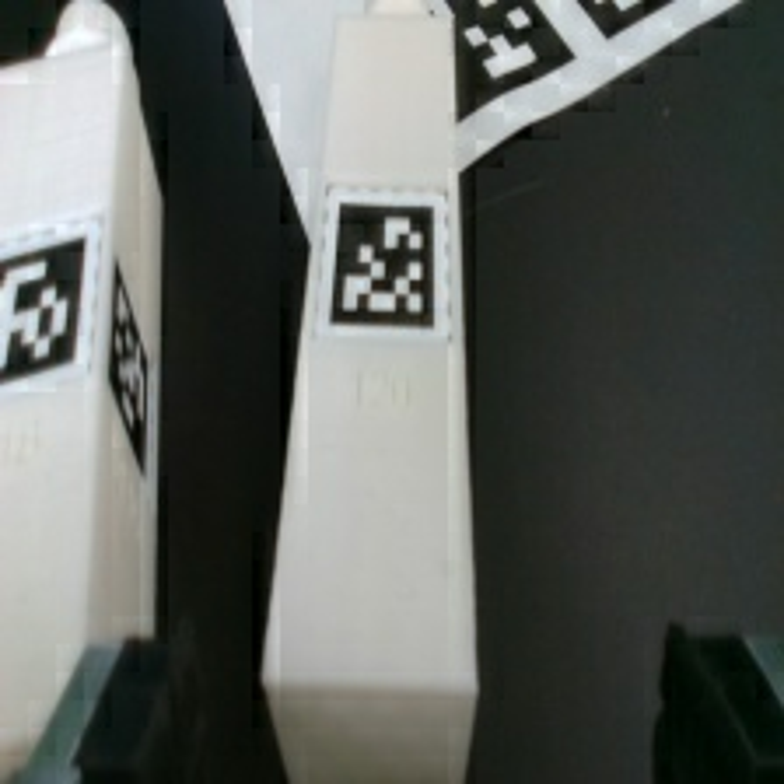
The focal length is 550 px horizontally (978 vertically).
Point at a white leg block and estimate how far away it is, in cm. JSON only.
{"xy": [372, 652], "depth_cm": 7.9}
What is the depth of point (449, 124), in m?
0.13
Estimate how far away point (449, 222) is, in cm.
11.4
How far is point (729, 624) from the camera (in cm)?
11.3
